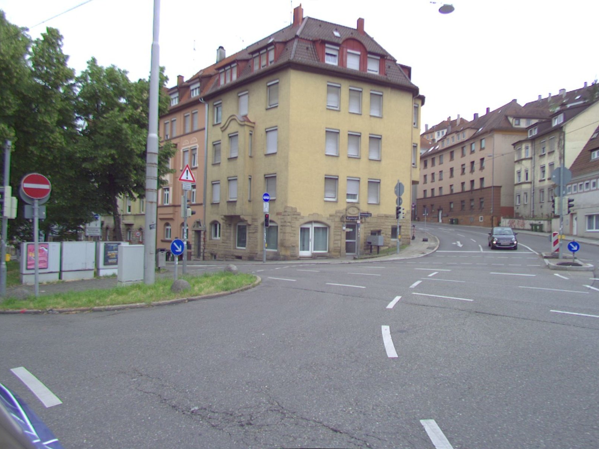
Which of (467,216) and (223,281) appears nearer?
(223,281)

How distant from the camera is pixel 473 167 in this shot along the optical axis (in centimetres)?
5757

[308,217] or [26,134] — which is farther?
[308,217]

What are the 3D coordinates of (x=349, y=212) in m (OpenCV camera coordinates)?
(3.66, -0.84, 26.75)

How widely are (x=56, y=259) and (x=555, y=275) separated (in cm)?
1796

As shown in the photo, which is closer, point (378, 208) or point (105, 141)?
point (105, 141)

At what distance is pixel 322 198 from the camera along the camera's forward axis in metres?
26.1

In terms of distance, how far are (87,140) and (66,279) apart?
7437 mm

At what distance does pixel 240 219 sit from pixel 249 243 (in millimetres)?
1884

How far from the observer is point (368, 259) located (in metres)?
23.5

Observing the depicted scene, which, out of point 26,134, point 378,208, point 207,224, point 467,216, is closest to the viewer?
point 26,134

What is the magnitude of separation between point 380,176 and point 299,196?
6642 millimetres

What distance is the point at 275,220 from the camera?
2588cm

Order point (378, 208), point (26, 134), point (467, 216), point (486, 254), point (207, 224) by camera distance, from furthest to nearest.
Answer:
point (467, 216) > point (207, 224) > point (378, 208) > point (486, 254) > point (26, 134)

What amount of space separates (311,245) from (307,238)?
1.91 ft

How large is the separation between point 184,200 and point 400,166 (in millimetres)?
19763

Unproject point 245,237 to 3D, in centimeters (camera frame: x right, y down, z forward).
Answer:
(-403, 93, 2826)

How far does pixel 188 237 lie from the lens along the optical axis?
33837mm

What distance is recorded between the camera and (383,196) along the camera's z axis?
91.1 ft

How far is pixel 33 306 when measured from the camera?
8741mm

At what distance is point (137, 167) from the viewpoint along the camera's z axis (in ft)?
61.6

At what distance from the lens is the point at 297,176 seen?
2546 centimetres

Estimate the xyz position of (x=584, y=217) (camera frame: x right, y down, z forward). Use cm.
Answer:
(2610, -66, 3305)
